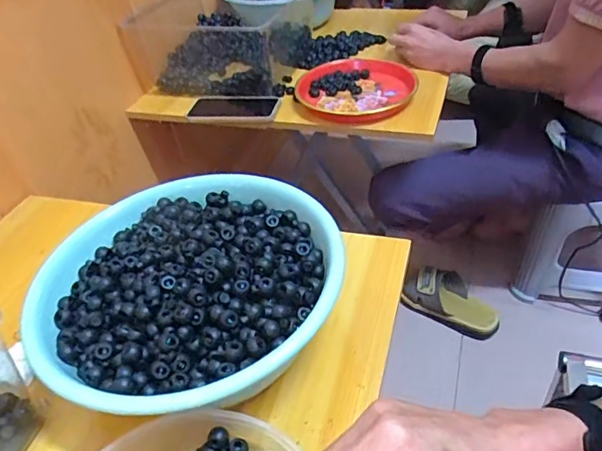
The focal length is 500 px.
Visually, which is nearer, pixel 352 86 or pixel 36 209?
pixel 36 209

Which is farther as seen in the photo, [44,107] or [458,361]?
[458,361]

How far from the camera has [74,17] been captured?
32.15 inches

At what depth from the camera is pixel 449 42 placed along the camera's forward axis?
91.4 centimetres

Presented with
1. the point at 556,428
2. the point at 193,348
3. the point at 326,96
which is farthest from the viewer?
the point at 326,96

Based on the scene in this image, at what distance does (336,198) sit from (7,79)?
2.282ft

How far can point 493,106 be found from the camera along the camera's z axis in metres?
1.183

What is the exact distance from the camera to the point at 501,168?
0.921m

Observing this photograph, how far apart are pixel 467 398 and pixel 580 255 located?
437 mm

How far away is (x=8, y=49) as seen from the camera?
729 millimetres

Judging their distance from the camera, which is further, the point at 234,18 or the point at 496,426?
the point at 234,18

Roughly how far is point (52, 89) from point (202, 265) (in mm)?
505

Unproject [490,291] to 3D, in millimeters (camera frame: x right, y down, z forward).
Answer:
(439, 154, 1129)

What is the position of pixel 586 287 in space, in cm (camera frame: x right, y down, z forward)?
(62.3, 13.5, 105.1)

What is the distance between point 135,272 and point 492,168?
69.6cm

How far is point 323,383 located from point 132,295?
7.95 inches

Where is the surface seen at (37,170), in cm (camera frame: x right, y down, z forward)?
(-41.5, -8.7, 80.9)

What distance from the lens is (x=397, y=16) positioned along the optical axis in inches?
44.97

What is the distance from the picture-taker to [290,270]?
1.588ft

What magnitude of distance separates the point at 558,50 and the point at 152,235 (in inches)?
25.75

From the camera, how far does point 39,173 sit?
81.4cm

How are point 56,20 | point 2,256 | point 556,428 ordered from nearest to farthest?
point 556,428 < point 2,256 < point 56,20

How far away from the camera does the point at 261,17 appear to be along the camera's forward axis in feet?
3.625
